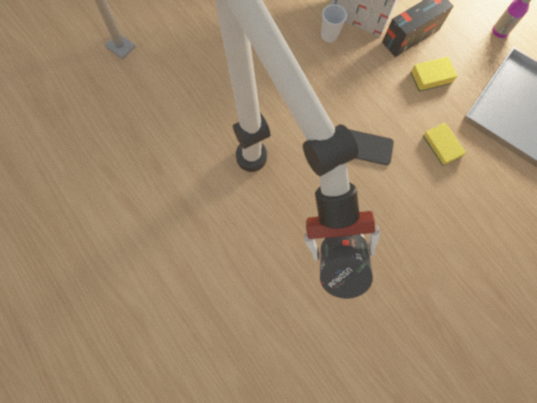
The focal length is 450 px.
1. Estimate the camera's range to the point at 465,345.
It's about 1038 millimetres away.
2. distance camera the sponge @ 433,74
The depth is 1218 millimetres.
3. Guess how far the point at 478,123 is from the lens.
It's roughly 1191 millimetres from the lens.
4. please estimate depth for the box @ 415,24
That's 1187 millimetres.
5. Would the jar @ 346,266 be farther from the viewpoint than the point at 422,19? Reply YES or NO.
NO
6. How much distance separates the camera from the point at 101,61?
1232 millimetres or so.
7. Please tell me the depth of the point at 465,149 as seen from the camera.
About 1192 millimetres from the camera.
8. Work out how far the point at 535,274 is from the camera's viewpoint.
I'd say 1096 millimetres.
